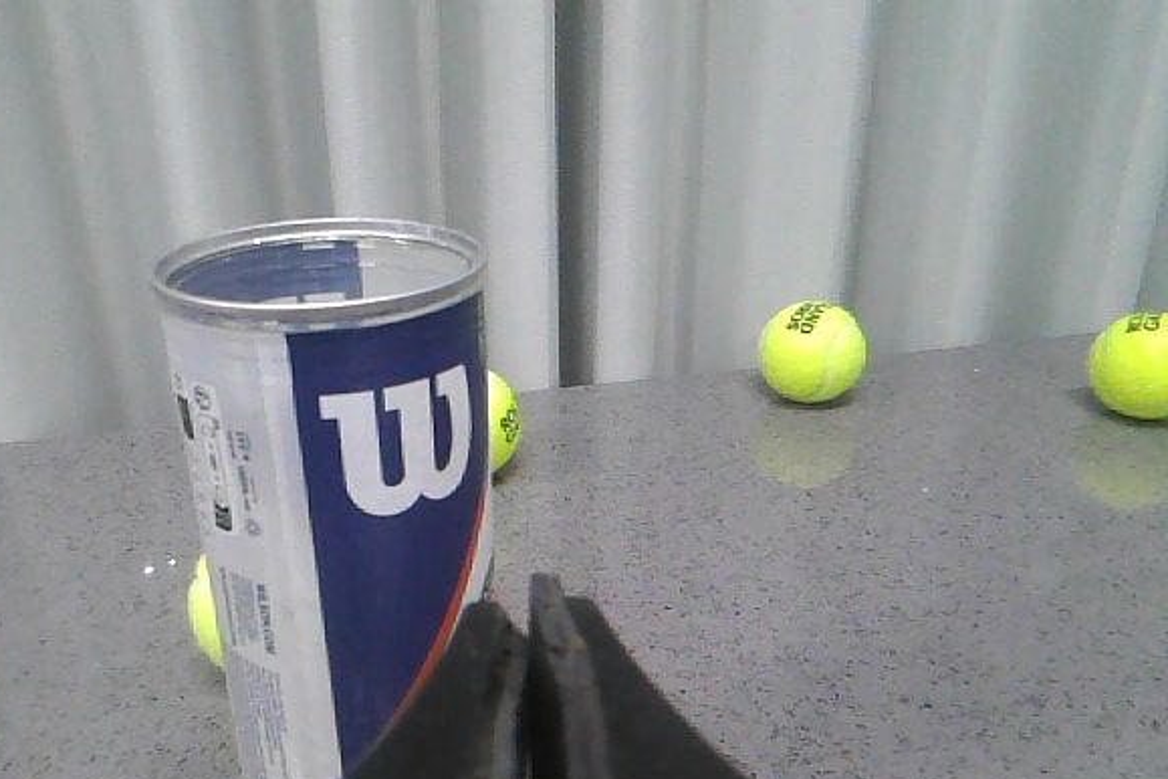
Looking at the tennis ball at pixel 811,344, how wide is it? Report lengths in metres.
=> Approximately 0.064 metres.
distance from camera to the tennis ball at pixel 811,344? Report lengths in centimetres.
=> Roughly 62.4 centimetres.
